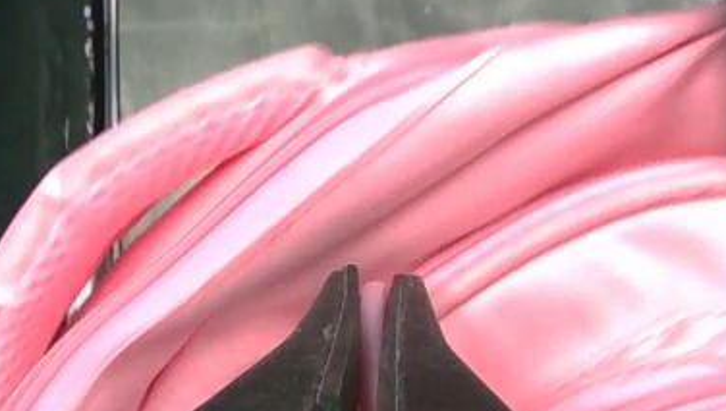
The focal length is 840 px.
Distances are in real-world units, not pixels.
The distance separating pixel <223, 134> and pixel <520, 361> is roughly 69 mm.
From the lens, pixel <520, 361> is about 148 mm away.
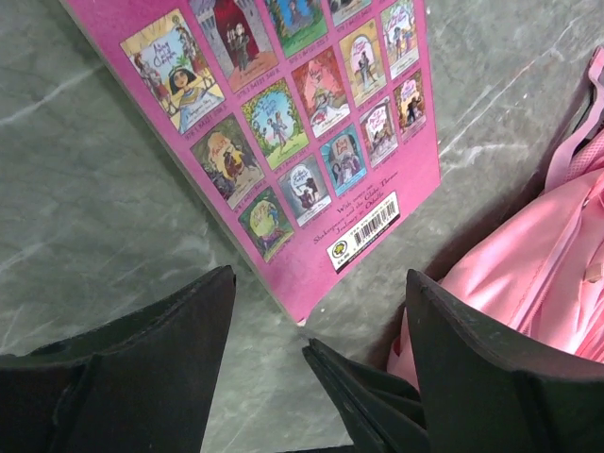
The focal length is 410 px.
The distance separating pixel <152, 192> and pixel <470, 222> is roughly 257 mm.
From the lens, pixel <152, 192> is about 152 mm away.
